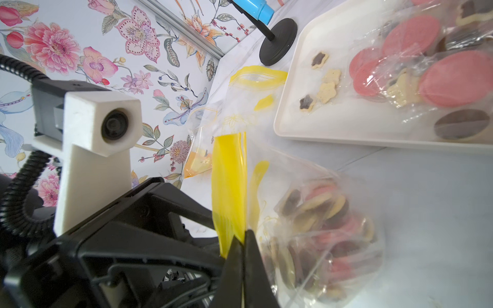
Q1. I'm teleoperating. How do I nudge the gripper in its own frame to get to the black stand located at (280, 37)? No need to be exact. Don't use digits.
A1. Right ninety millimetres, then up one hundred twenty-three millimetres, then forward four hundred nineteen millimetres.

Q2. What depth would a depth sensor at the camera report for the white tray located at (357, 121)? No need to be exact. Don't use digits.
A2. Two hundred twenty-seven millimetres.

Q3. Need the left-right offset of the white tray located at (357, 121) wrt the fingertips. No need to be exact. Don't use digits.
A3. Right one hundred fifty-one millimetres.

Q4. by how far is the white tray located at (357, 121) above or below the gripper axis in the wrist cam image
No need to be exact. Don't use digits.
A4. Up sixteen millimetres.

